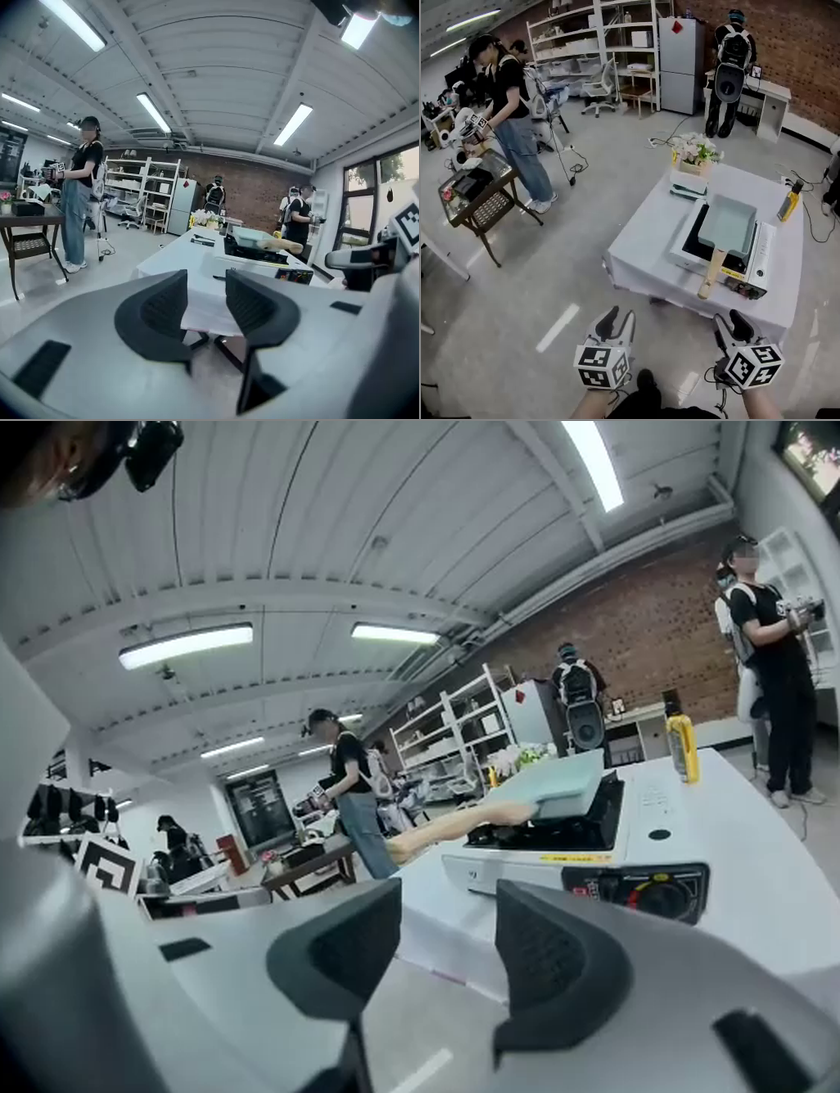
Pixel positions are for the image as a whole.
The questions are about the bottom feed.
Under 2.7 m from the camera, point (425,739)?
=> no
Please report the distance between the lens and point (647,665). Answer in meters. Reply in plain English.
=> Approximately 1.91 m.
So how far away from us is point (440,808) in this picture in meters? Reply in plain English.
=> I'd say 4.29 m.
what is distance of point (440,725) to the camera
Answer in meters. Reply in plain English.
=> Roughly 4.51 m from the viewpoint.
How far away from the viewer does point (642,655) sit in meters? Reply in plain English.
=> I'd say 1.92 m.
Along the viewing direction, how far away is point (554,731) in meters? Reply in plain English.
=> Depth: 2.65 m.
